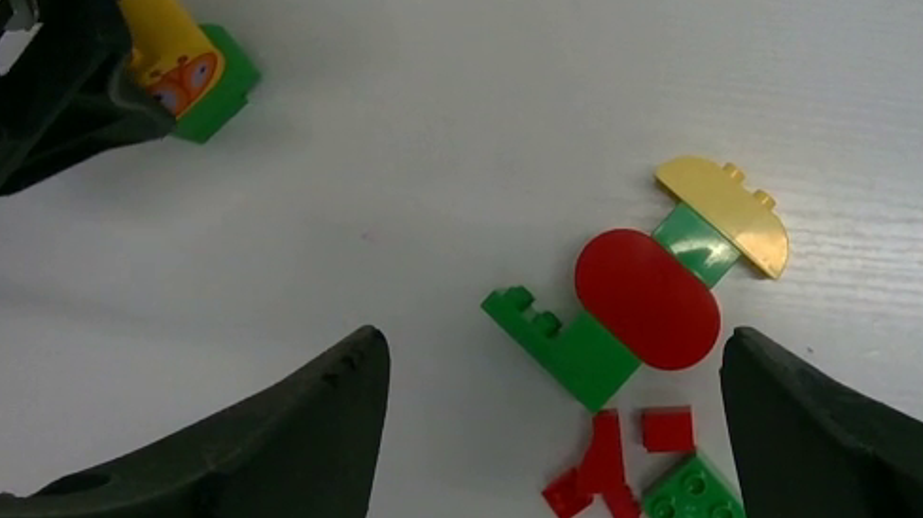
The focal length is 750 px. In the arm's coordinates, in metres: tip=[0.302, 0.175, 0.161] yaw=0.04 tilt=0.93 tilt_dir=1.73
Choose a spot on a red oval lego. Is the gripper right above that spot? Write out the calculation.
Red oval lego: pixel (632, 284)
Going straight down, the gripper lands at: (617, 317)
Offset right in the image ~ 0.006 m
Offset up in the image ~ 0.013 m
Image right, in the arm's axes = (cos(yaw), sin(yaw)) = (cos(0.04), sin(0.04)) = (0.999, 0.040)
Image up, in the arm's axes = (-sin(yaw), cos(yaw)) = (-0.040, 0.999)
Move = offset right * image right + offset up * image up = 0.006 * (0.999, 0.040) + 0.013 * (-0.040, 0.999) = (0.005, 0.013) m
Goal = tip + move = (0.302, 0.175) + (0.005, 0.013) = (0.307, 0.188) m
Length of the move = sqrt(0.005**2 + 0.013**2) = 0.014 m
Lined up (within 0.02 m)? 0.014 < 0.02, so yes
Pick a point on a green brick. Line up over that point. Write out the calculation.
Green brick: pixel (691, 505)
Going straight down, the gripper lands at: (617, 317)
Offset right in the image ~ 0.027 m
Offset up in the image ~ -0.076 m
Image right, in the arm's axes = (cos(yaw), sin(yaw)) = (cos(0.04), sin(0.04)) = (0.999, 0.040)
Image up, in the arm's axes = (-sin(yaw), cos(yaw)) = (-0.040, 0.999)
Move = offset right * image right + offset up * image up = 0.027 * (0.999, 0.040) + (-0.076) * (-0.040, 0.999) = (0.030, -0.075) m
Goal = tip + move = (0.302, 0.175) + (0.030, -0.075) = (0.332, 0.100) m
Length of the move = sqrt(0.030**2 + (-0.075)**2) = 0.081 m
Already lined up (within 0.02 m)? 0.081 >= 0.02, so no
